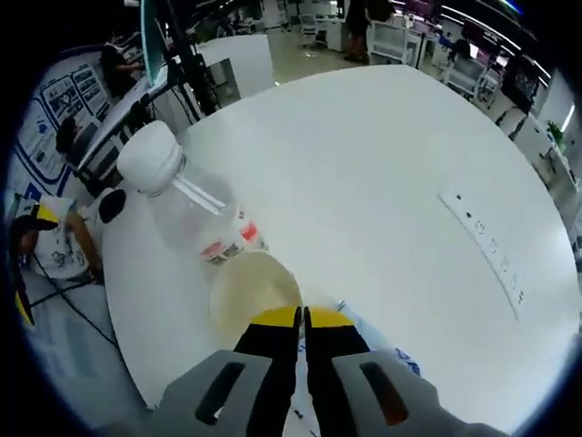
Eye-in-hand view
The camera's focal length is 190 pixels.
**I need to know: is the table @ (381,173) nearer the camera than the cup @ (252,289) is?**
no

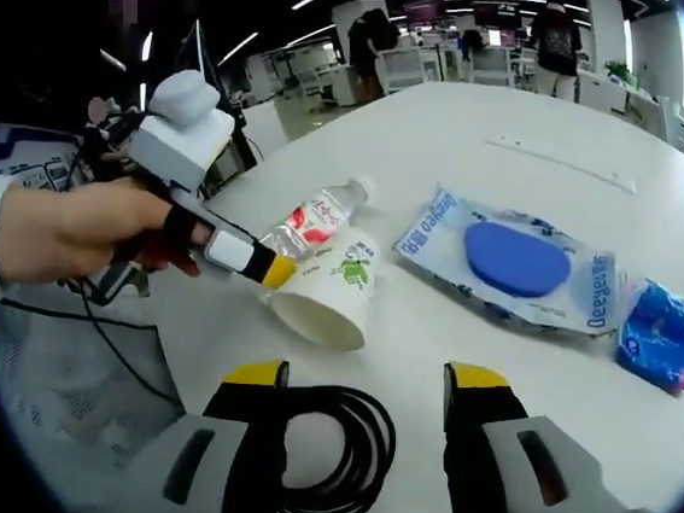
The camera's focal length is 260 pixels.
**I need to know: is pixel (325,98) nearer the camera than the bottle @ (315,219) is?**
no

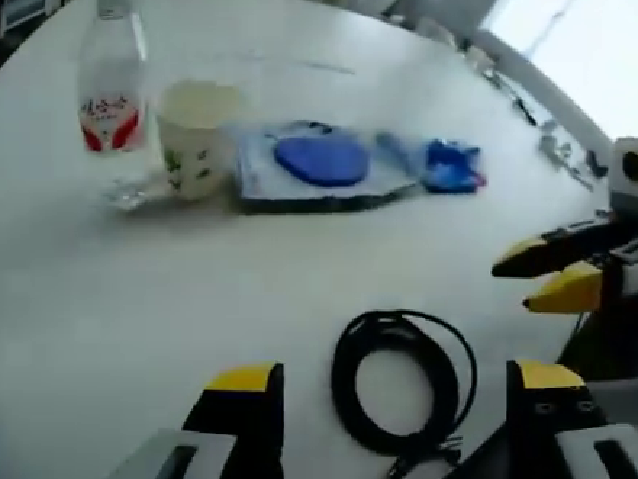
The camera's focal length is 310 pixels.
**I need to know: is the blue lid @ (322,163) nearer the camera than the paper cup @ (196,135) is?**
no

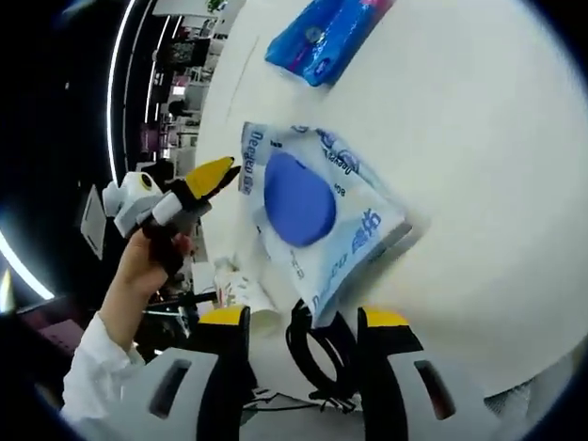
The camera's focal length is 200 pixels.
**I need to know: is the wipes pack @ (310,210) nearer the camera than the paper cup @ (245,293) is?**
yes

